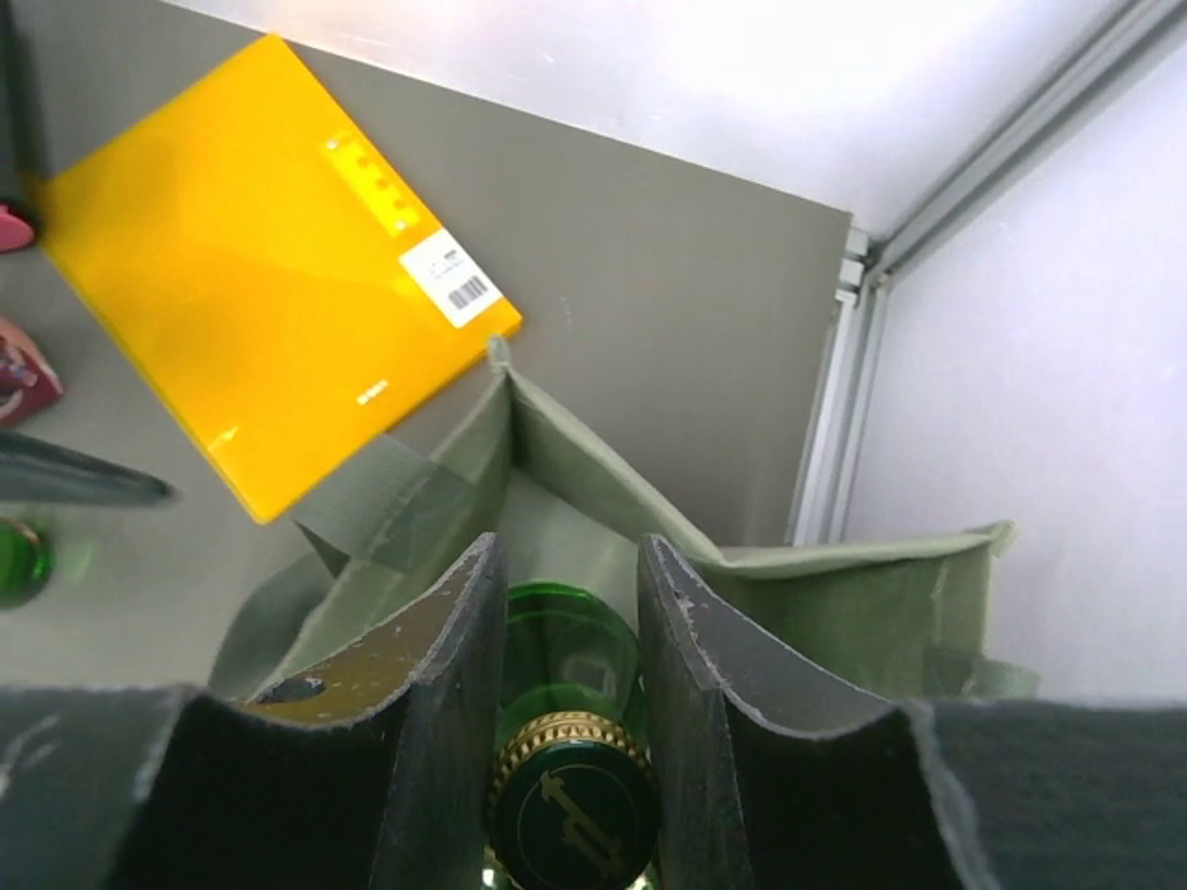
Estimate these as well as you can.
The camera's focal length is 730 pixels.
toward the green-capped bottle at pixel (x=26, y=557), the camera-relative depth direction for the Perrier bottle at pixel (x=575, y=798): farther
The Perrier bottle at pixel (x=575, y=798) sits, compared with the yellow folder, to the right in the photo.
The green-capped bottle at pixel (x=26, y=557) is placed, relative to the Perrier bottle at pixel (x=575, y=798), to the left in this shot.
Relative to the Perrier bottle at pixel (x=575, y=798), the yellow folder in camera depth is farther.
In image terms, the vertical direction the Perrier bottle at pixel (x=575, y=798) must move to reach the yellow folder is up.
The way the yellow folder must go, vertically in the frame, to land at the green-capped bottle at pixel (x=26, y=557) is down.
